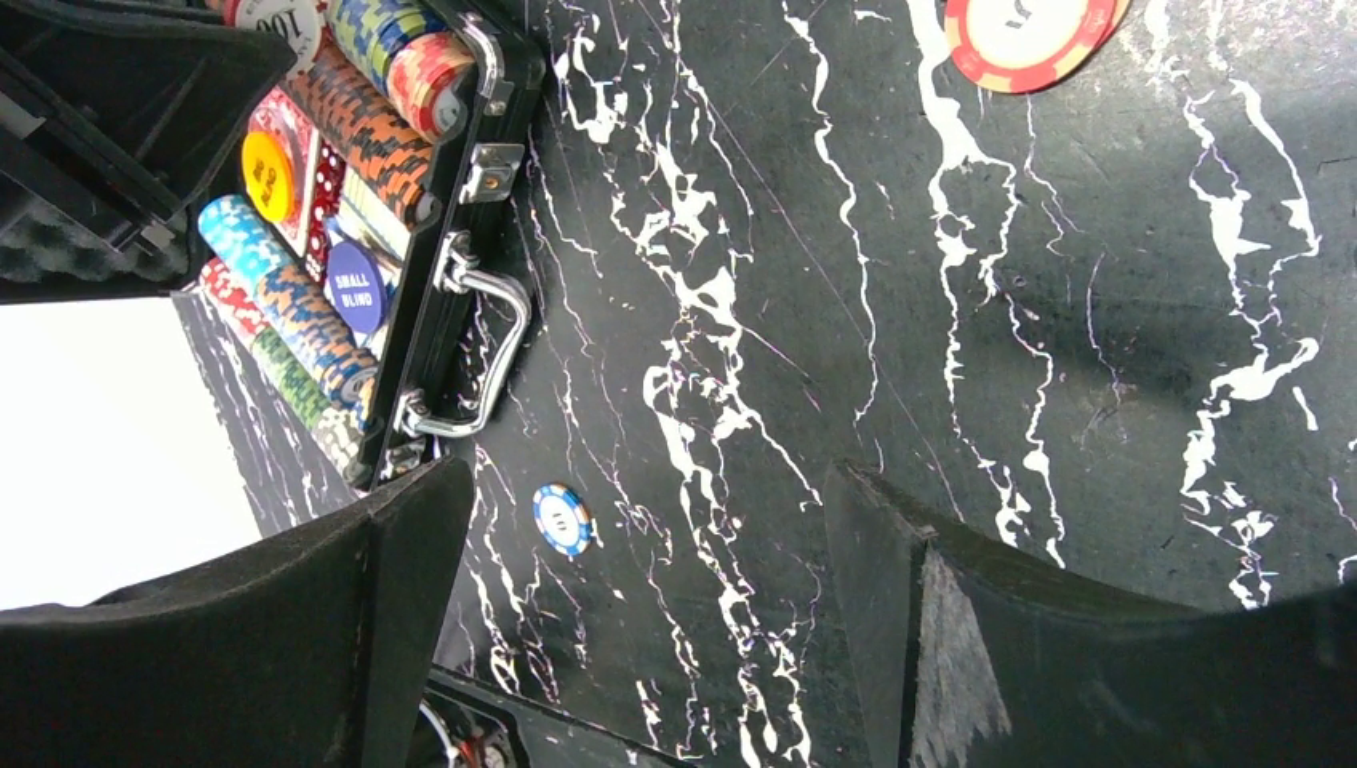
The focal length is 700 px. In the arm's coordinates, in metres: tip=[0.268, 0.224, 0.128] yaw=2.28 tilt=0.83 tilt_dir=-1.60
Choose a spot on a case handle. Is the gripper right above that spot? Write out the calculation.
Case handle: pixel (460, 279)
Where the gripper would land: (867, 351)
Gap right in the picture: about -0.177 m
Gap up in the picture: about 0.008 m
Picture right, in the arm's axes = (cos(yaw), sin(yaw)) = (cos(2.28), sin(2.28)) = (-0.651, 0.759)
Picture up, in the arm's axes = (-sin(yaw), cos(yaw)) = (-0.759, -0.651)
Move = gap right * picture right + gap up * picture up = -0.177 * (-0.651, 0.759) + 0.008 * (-0.759, -0.651) = (0.109, -0.140) m
Goal = tip + move = (0.268, 0.224) + (0.109, -0.140) = (0.377, 0.084) m
Length of the move = sqrt(0.109^2 + (-0.140)^2) = 0.177 m
Lined up (within 0.02 m)? 0.177 >= 0.02, so no
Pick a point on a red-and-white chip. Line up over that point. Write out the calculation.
Red-and-white chip: pixel (1020, 40)
Where the gripper would land: (867, 351)
Gap right in the picture: about 0.036 m
Gap up in the picture: about 0.091 m
Picture right, in the arm's axes = (cos(yaw), sin(yaw)) = (cos(2.28), sin(2.28)) = (-0.651, 0.759)
Picture up, in the arm's axes = (-sin(yaw), cos(yaw)) = (-0.759, -0.651)
Move = gap right * picture right + gap up * picture up = 0.036 * (-0.651, 0.759) + 0.091 * (-0.759, -0.651) = (-0.093, -0.032) m
Goal = tip + move = (0.268, 0.224) + (-0.093, -0.032) = (0.175, 0.192) m
Length of the move = sqrt((-0.093)^2 + (-0.032)^2) = 0.098 m
Already lined up (within 0.02 m)? 0.098 >= 0.02, so no
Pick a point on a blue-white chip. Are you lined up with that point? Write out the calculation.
Blue-white chip: pixel (557, 508)
Where the gripper would land: (867, 351)
Gap right in the picture: about -0.159 m
Gap up in the picture: about -0.113 m
Picture right, in the arm's axes = (cos(yaw), sin(yaw)) = (cos(2.28), sin(2.28)) = (-0.651, 0.759)
Picture up, in the arm's axes = (-sin(yaw), cos(yaw)) = (-0.759, -0.651)
Move = gap right * picture right + gap up * picture up = -0.159 * (-0.651, 0.759) + (-0.113) * (-0.759, -0.651) = (0.189, -0.047) m
Goal = tip + move = (0.268, 0.224) + (0.189, -0.047) = (0.457, 0.177) m
Length of the move = sqrt(0.189^2 + (-0.047)^2) = 0.195 m
Lined up (within 0.02 m)? 0.195 >= 0.02, so no
